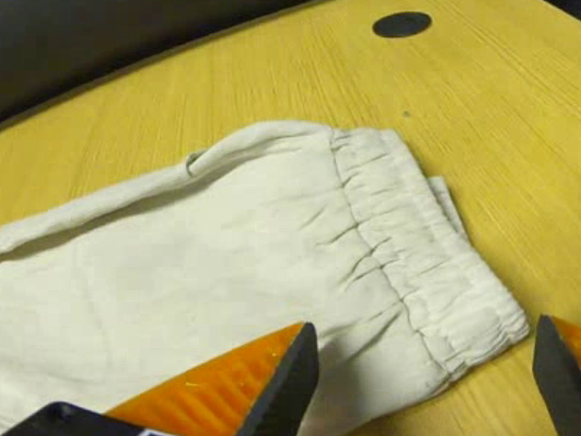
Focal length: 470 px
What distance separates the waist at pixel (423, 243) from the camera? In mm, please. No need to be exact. 194 mm.
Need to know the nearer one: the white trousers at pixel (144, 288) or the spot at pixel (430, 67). The white trousers at pixel (144, 288).
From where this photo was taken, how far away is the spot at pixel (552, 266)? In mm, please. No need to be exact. 179 mm.
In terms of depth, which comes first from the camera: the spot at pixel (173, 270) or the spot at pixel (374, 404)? The spot at pixel (374, 404).
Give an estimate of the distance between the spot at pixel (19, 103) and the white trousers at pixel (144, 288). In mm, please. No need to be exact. 456 mm.
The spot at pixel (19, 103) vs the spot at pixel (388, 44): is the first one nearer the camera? No.
